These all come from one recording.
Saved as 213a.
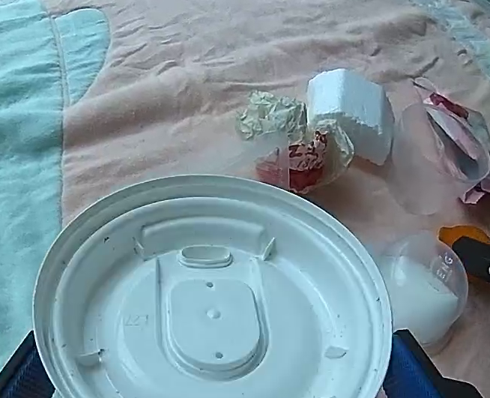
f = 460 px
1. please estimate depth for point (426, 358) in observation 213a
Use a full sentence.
Point (426, 358) in observation 213a appears at a camera distance of 99 millimetres.
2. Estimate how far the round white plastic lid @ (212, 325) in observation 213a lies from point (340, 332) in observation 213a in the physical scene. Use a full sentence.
In the real scene, point (340, 332) in observation 213a and the round white plastic lid @ (212, 325) in observation 213a are separated by 33 millimetres, point to point.
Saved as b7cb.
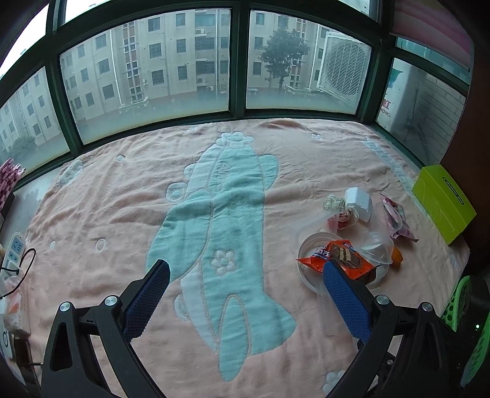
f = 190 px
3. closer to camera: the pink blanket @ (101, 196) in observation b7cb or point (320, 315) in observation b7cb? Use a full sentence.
Depth-wise, of the pink blanket @ (101, 196) in observation b7cb and point (320, 315) in observation b7cb, the nearer is point (320, 315) in observation b7cb.
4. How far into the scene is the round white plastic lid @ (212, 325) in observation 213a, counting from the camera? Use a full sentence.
The depth of the round white plastic lid @ (212, 325) in observation 213a is 110 millimetres.
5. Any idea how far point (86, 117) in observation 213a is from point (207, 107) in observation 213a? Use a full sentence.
The estimated distance from point (207, 107) in observation 213a to point (86, 117) in observation 213a is 79 millimetres.
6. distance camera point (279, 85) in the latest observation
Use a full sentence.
The z-distance from the camera to point (279, 85) in the latest observation is 559 millimetres.
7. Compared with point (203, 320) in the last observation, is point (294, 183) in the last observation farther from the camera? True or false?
true
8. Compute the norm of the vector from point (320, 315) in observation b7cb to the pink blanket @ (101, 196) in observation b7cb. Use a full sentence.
Going straight from point (320, 315) in observation b7cb to the pink blanket @ (101, 196) in observation b7cb covers 465 millimetres.
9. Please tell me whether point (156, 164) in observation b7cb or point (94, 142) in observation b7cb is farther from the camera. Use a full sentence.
Checking point (156, 164) in observation b7cb against point (94, 142) in observation b7cb, the farther from the camera turns out to be point (94, 142) in observation b7cb.
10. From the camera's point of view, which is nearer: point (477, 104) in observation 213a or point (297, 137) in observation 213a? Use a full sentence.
Comparing point (477, 104) in observation 213a with point (297, 137) in observation 213a, the nearer to the camera is point (297, 137) in observation 213a.
